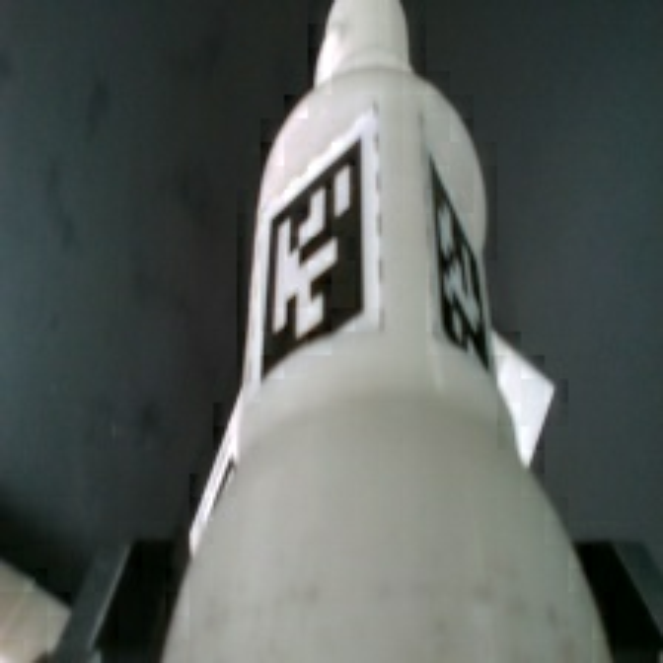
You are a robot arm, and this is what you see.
the surface at (300, 31) camera range	19 cm
depth of the surface at (7, 51)	19 cm
the surface at (522, 341) distance from viewpoint	21 cm
distance camera to the surface at (279, 31)	19 cm
